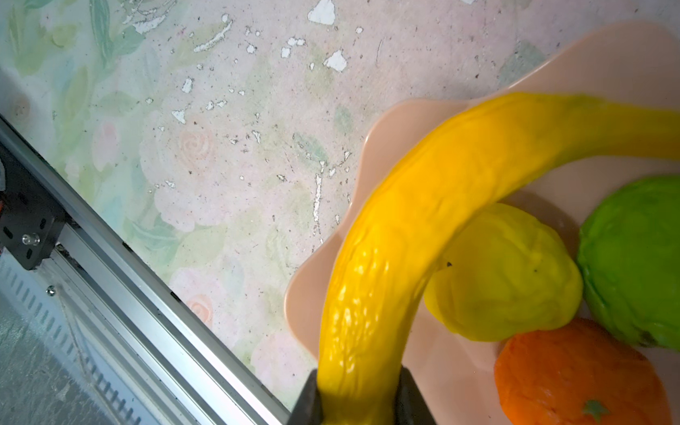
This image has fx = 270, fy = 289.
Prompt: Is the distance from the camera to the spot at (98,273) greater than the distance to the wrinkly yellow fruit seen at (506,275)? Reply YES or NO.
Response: YES

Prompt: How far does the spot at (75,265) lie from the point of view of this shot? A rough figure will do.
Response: About 29 centimeters from the camera.

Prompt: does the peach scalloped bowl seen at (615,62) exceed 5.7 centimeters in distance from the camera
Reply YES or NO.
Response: YES

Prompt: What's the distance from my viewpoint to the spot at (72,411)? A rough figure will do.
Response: 28 centimeters, roughly.

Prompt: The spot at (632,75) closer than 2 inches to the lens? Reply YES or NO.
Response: NO

